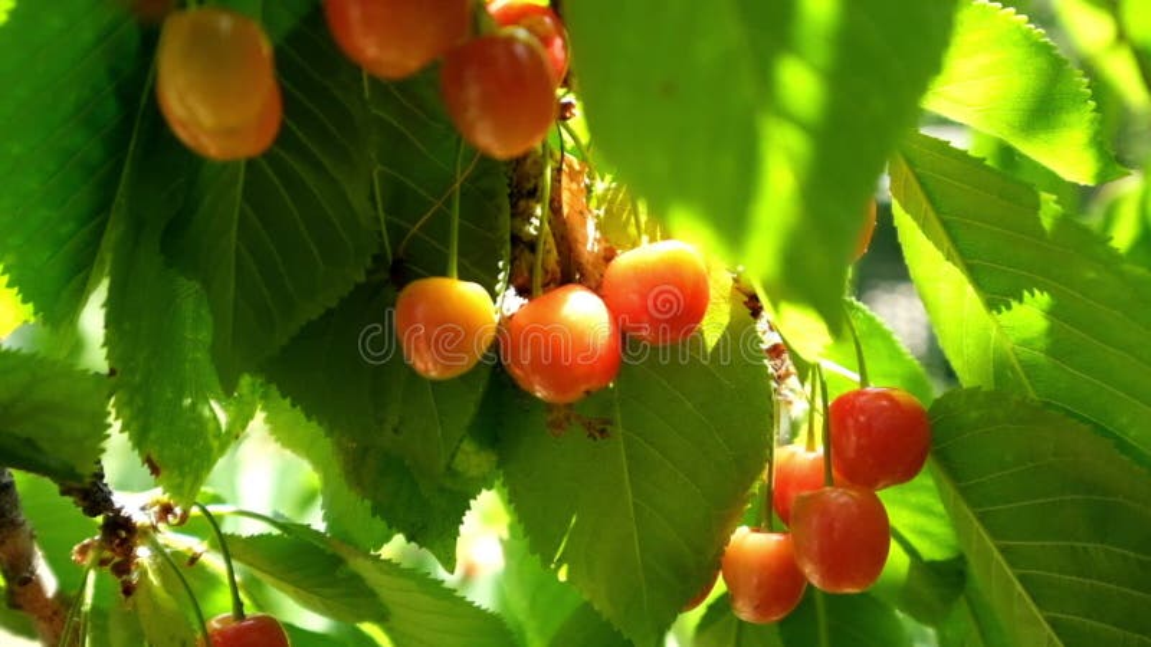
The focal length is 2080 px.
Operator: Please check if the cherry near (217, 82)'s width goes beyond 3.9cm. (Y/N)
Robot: N
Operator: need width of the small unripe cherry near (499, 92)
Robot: approximately 1.9cm
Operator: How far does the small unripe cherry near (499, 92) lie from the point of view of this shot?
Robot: approximately 31.4cm
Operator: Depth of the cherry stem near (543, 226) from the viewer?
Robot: approximately 38.0cm
